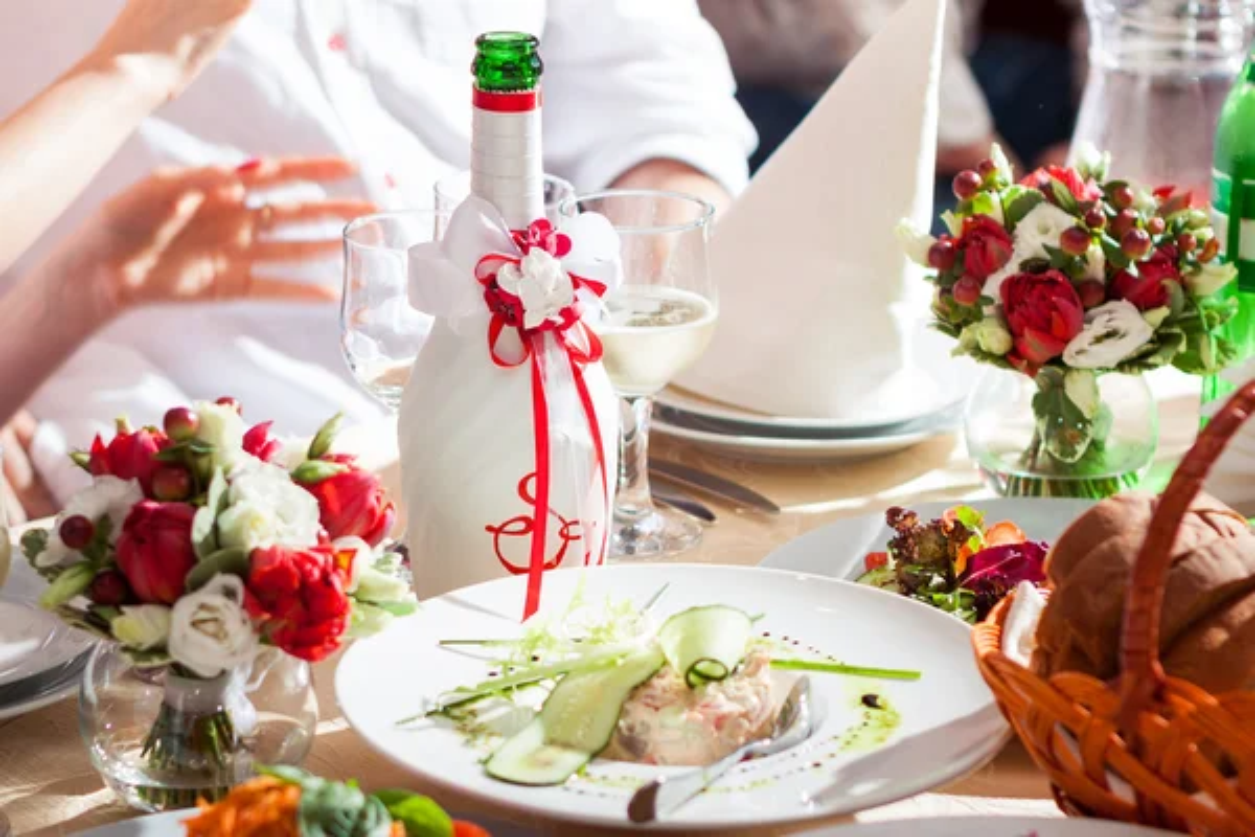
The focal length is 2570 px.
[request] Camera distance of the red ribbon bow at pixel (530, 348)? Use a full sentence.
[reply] From the lens, the red ribbon bow at pixel (530, 348) is about 1.3 m away.
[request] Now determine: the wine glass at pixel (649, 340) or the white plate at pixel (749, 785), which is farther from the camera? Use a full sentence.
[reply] Of the wine glass at pixel (649, 340) and the white plate at pixel (749, 785), the more distant from the viewpoint is the wine glass.
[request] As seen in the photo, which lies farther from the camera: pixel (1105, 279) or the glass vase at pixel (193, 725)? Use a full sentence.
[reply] Of pixel (1105, 279) and the glass vase at pixel (193, 725), the more distant from the viewpoint is pixel (1105, 279).
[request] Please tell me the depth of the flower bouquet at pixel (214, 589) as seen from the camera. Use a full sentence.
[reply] The camera sees the flower bouquet at pixel (214, 589) at a depth of 1.0 m.
